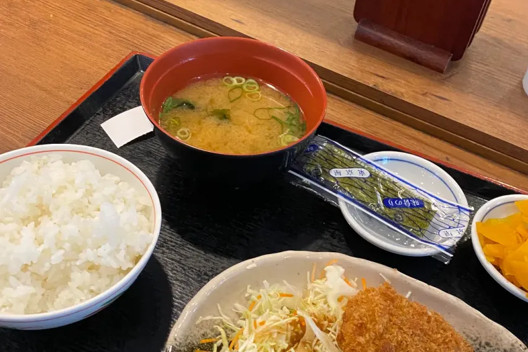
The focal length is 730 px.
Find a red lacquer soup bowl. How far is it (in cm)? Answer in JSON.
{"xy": [223, 66], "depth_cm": 47.3}
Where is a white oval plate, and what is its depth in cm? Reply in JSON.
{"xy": [416, 177], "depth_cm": 47.0}
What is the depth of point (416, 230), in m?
0.430
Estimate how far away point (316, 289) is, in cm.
39.6
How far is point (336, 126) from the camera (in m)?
0.497
